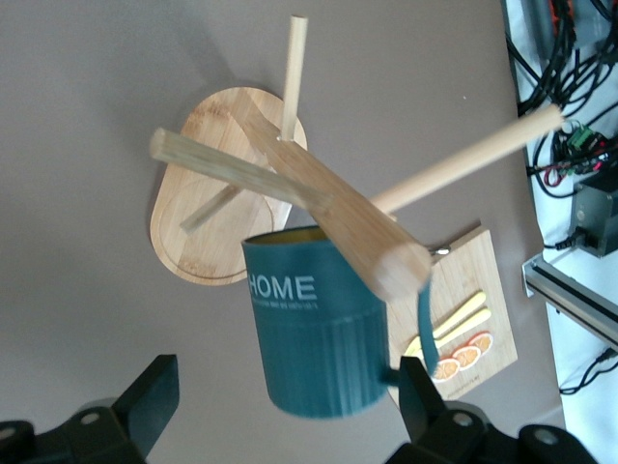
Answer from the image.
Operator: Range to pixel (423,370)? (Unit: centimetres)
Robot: I'd estimate 13.6 cm.
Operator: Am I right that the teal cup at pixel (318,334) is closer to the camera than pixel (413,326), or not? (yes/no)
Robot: yes
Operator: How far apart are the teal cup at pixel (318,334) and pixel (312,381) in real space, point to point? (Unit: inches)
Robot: I get 1.0 in.
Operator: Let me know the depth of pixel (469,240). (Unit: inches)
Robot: Pixel (469,240) sits about 20.6 in away.
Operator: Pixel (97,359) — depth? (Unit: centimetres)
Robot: Somewhere near 43.4 cm.
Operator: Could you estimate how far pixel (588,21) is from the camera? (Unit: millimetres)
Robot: Its depth is about 397 mm.
